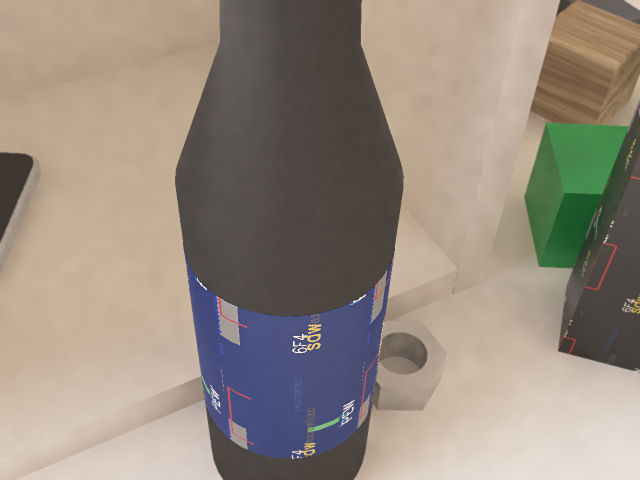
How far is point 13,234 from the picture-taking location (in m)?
0.353

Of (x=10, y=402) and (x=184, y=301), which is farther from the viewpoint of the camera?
(x=184, y=301)

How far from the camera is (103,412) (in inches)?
11.71

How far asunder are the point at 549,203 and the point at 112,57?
246mm

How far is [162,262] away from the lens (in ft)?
1.146

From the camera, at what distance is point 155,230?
1.189ft

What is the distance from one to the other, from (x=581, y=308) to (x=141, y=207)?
0.199 m

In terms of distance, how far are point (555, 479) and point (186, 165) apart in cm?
19.4

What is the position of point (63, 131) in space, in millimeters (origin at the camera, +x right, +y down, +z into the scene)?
(-131, -55, 408)

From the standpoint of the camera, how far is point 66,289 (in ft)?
1.106

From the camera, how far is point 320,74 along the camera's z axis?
6.75 inches

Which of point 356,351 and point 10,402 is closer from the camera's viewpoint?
point 356,351

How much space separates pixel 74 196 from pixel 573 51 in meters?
0.263

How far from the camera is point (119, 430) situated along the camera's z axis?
0.307 m

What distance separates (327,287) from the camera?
0.201 m

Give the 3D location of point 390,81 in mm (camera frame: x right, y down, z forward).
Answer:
(31, -69, 350)

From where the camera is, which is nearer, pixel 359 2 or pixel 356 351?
pixel 359 2
